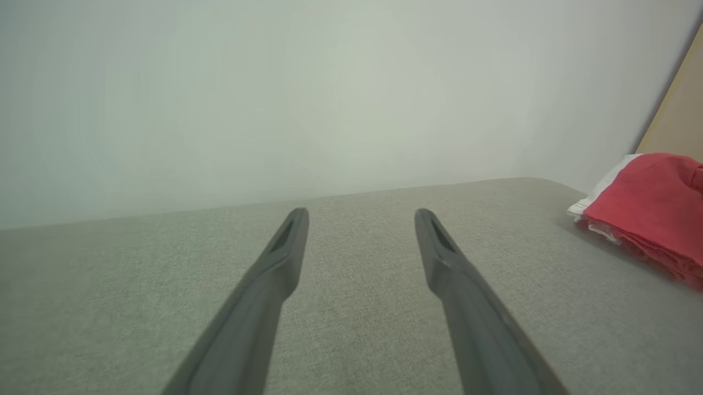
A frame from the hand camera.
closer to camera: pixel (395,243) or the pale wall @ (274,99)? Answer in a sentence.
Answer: Pixel (395,243) is nearer.
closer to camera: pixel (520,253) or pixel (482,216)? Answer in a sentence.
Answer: Pixel (520,253) is nearer.
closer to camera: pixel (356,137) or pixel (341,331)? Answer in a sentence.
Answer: Pixel (341,331) is nearer.
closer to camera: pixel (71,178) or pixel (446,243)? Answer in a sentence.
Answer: Pixel (446,243) is nearer.
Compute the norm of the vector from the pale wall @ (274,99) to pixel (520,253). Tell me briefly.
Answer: Straight line: 42.2 centimetres.
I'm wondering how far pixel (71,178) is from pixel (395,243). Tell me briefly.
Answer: Looks like 49.5 centimetres.
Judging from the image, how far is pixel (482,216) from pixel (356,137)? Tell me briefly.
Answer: About 29.2 centimetres.
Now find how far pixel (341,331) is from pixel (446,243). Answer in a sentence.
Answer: The distance is about 11.8 centimetres.
